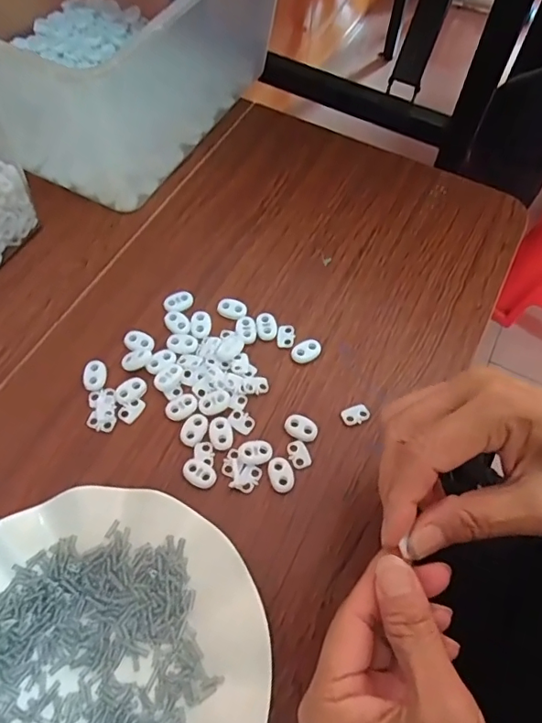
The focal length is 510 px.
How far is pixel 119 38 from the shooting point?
21.29 inches

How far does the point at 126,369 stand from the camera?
1.204 ft

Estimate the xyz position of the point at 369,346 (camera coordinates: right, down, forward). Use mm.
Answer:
(76, -12, 394)

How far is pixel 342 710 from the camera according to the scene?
0.662 feet

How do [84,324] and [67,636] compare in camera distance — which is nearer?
[67,636]

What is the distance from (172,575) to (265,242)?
10.65 inches

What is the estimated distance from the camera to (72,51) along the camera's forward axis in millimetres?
533

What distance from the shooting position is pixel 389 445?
250 mm

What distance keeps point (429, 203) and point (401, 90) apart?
17.6 centimetres

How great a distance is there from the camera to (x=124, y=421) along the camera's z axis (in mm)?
352

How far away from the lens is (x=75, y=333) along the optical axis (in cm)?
38.3

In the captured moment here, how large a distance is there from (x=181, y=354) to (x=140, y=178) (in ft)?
0.580

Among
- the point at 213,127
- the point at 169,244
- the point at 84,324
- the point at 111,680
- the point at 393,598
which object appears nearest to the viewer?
the point at 393,598

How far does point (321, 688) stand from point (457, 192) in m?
0.414

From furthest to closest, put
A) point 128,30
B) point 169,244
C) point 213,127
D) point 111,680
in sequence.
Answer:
point 128,30
point 213,127
point 169,244
point 111,680

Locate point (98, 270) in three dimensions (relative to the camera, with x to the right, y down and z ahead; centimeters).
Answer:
(-13.9, -7.3, 41.3)

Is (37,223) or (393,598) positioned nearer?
(393,598)

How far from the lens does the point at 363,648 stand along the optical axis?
0.218 metres

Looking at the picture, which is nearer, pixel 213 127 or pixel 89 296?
pixel 89 296

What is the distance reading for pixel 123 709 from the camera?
26.9cm

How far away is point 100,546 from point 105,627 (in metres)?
0.043

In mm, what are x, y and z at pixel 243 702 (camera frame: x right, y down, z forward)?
(-14, 173, 261)

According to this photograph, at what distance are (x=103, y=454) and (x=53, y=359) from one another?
84 millimetres
